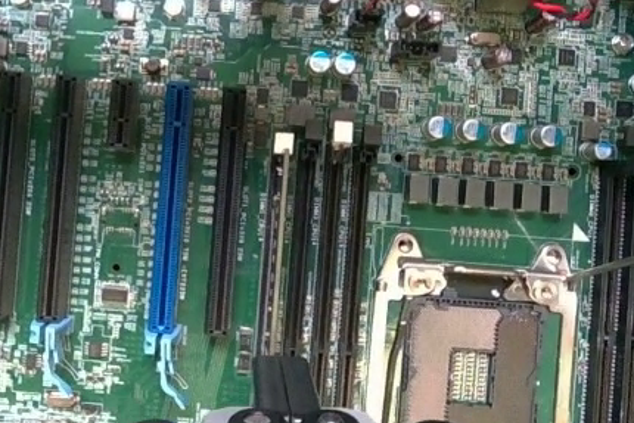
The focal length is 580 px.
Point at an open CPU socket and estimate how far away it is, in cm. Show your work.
Position in the image: (472, 350)
Edge pixels: (372, 338), (572, 354)
Size in the image = √((572 - 372)² + (354 - 338)²) = 201 px
Actual size ≈ 7.6 cm
Distance from the camera = focal length · actual size / size in the image = 580 · 7.6 / 201 = 21.9 cm
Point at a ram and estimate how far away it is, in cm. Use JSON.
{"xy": [279, 223], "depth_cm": 21.6}
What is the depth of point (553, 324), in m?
0.217
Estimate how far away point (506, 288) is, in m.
0.217
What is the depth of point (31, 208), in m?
0.218
